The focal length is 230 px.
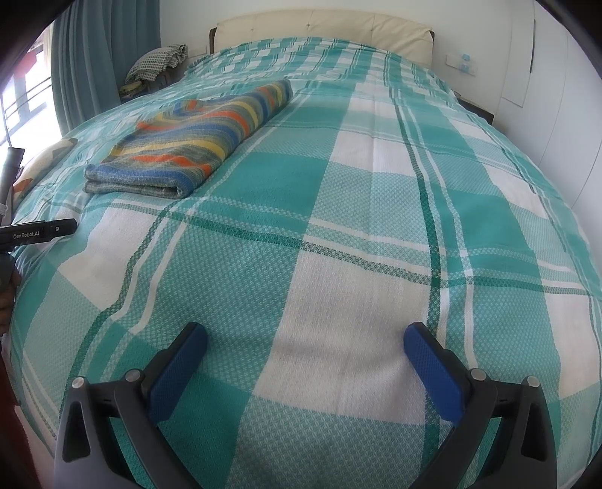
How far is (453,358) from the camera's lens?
0.207ft

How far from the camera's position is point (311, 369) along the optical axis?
0.248 feet

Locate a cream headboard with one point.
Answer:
[324, 28]

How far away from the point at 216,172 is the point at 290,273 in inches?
4.37

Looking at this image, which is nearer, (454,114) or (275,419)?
(275,419)

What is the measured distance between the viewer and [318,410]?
67mm

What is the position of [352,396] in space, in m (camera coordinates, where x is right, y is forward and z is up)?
(0.017, 0.070, -0.049)

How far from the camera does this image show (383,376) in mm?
74

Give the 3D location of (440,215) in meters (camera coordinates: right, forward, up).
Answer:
(0.088, 0.131, 0.028)

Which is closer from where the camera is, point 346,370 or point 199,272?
point 346,370

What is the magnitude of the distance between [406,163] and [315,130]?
97 millimetres

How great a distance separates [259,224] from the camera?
0.119 m

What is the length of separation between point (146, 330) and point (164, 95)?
3.247 ft

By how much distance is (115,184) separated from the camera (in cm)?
15.1

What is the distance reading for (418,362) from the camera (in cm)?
7.4

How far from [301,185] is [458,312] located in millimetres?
117

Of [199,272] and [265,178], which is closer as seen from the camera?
[199,272]

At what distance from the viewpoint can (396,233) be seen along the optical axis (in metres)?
0.119
